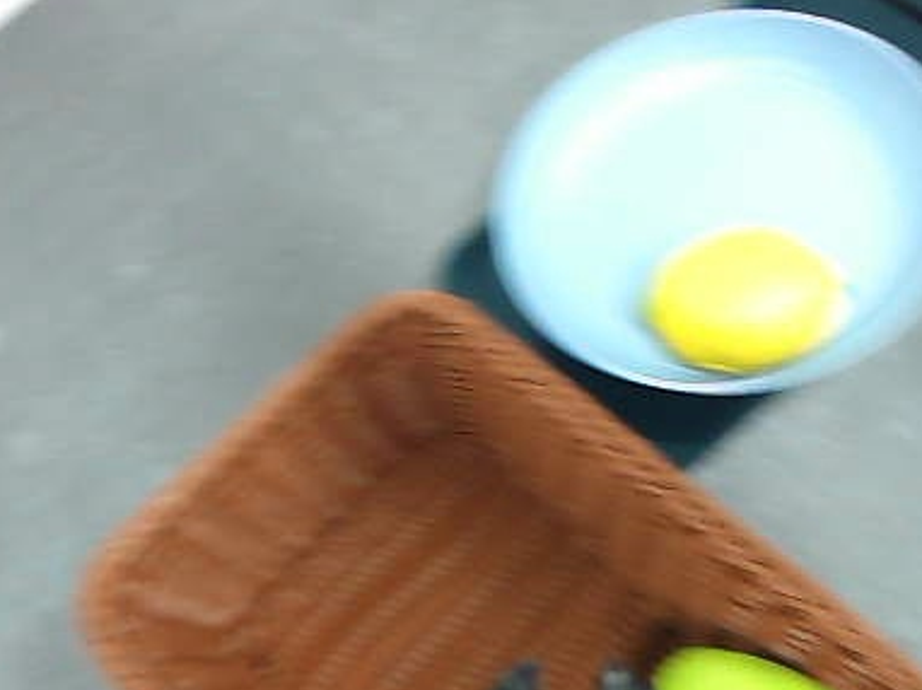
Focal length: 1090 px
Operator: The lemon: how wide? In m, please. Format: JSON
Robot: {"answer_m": 0.073}
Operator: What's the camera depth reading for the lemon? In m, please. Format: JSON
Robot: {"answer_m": 0.425}
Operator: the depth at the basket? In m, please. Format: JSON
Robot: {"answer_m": 0.473}
